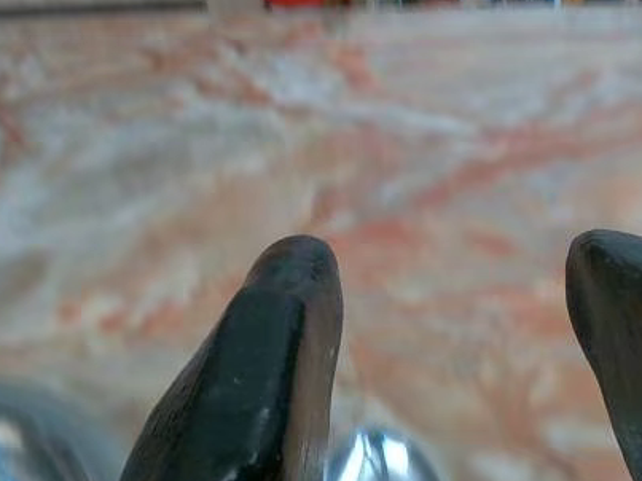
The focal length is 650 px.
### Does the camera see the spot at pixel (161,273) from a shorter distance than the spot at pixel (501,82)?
Yes

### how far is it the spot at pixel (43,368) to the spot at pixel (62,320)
2.7 cm

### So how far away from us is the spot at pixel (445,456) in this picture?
18.2 cm

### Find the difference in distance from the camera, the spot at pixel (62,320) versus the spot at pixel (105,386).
3.7 cm

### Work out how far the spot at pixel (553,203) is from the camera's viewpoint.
29.3 cm

